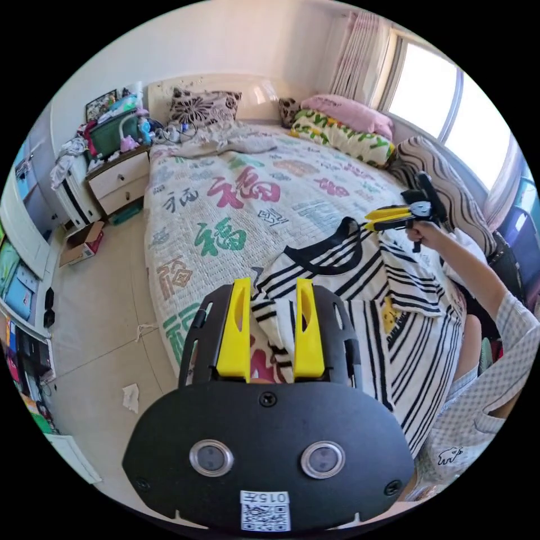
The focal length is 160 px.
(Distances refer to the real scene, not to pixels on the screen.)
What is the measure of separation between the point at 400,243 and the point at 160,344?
43.75 inches

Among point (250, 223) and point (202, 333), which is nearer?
point (202, 333)

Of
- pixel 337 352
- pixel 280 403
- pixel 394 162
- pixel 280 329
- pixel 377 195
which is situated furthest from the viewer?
pixel 394 162

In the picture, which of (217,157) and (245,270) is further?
(217,157)

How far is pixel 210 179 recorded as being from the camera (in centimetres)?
48.6

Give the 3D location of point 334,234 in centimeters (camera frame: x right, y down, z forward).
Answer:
(16.0, -10.5, 38.2)

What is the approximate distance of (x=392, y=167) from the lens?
3.266 ft

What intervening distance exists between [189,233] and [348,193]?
0.59 metres

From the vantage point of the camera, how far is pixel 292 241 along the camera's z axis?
1.163 feet

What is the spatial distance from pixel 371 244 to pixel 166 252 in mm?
532

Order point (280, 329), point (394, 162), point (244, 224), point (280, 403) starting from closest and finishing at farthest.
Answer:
point (280, 403) → point (280, 329) → point (244, 224) → point (394, 162)

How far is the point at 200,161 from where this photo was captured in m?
0.59

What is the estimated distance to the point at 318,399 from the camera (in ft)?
0.15

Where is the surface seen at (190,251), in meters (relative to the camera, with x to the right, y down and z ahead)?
(-0.179, -0.051, 0.318)

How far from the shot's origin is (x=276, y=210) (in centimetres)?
40.9

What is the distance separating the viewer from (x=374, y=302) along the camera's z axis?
290mm

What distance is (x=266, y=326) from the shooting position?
0.23 meters

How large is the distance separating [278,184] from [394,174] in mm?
1366

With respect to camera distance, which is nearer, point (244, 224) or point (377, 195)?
point (244, 224)

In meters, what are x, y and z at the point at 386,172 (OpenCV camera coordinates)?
(1.005, -0.907, 0.999)

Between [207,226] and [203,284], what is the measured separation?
0.16m

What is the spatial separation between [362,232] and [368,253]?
83 mm

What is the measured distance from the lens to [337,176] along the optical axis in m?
0.63
